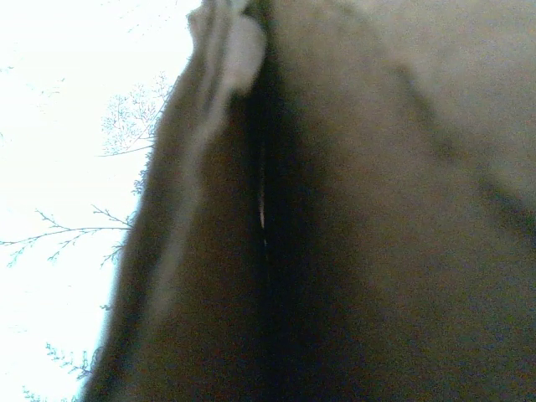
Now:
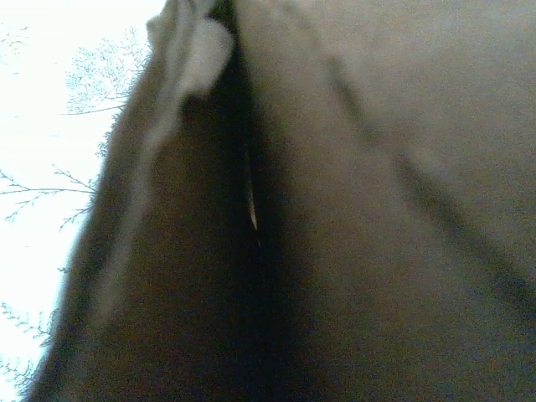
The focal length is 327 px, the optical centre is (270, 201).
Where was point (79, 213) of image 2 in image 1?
[119, 249]
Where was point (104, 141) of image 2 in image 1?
[139, 179]
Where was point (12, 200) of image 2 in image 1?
[54, 241]
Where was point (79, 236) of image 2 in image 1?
[119, 273]
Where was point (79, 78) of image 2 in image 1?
[114, 121]
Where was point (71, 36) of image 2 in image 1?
[105, 84]
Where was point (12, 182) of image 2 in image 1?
[53, 223]
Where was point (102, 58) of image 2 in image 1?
[134, 102]
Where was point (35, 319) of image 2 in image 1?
[79, 358]
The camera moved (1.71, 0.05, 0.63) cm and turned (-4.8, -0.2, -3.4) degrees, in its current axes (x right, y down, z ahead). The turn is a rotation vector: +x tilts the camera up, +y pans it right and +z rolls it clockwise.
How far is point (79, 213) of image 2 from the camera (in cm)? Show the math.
Same point in image 1: (119, 249)
Lens distortion: small
Without the rotation = (119, 249) rotated by (4.8, 0.2, 3.4) degrees = (120, 212)
Shift in x = 120 − 79 = 41 px
Pixels from centre = 120 − 270 = -150 px
Depth = (focal length × move right − pixels from centre × move ahead) / shift = (327 × 1.71 − (-150) × 0.63) / 41 = (559.17 − (-94.5)) / 41 = 653.67 / 41 = 15.9 cm
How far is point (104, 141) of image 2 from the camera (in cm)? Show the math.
Same point in image 1: (139, 179)
Lens distortion: small
Without the rotation = (139, 179) rotated by (4.8, 0.2, 3.4) degrees = (141, 144)
Shift in x = 141 − 104 = 37 px
Pixels from centre = 141 − 270 = -129 px
Depth = (focal length × move right − pixels from centre × move ahead) / shift = (327 × 1.71 − (-129) × 0.63) / 37 = (559.17 − (-81.27)) / 37 = 640.44 / 37 = 17.3 cm
